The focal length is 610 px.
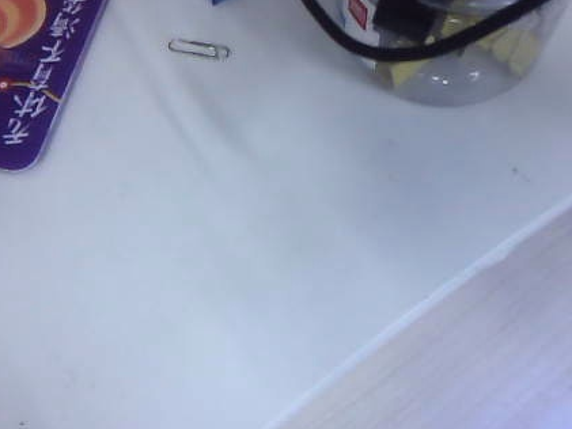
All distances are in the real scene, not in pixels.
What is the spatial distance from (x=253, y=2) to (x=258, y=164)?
86mm

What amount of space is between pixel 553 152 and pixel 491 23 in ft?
0.261

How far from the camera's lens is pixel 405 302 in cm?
23.9

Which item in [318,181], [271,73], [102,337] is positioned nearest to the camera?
[102,337]

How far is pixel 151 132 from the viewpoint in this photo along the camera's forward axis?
0.274m

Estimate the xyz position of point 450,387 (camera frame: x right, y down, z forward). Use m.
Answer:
(0.077, 0.082, 0.282)

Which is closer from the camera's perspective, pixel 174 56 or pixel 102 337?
pixel 102 337

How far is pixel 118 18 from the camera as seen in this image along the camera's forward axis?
0.299 meters

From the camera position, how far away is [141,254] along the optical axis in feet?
0.829

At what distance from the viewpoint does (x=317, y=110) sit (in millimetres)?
275

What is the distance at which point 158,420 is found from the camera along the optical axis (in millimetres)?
227

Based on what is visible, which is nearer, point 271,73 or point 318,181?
point 318,181

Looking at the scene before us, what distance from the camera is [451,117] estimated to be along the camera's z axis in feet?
0.889

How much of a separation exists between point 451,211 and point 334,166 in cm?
5.3

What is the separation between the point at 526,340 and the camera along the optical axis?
28.8 cm

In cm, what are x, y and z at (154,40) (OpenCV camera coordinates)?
(-6.0, -8.0, 29.3)

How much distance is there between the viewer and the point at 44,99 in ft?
0.912

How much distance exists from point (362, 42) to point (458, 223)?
0.086 metres

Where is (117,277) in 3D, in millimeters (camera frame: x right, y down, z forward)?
(-66, 25, 249)

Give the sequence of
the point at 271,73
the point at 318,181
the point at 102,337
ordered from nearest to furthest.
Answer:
the point at 102,337 < the point at 318,181 < the point at 271,73

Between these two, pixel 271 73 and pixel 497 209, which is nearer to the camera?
pixel 497 209

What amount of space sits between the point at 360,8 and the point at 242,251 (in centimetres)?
10.7
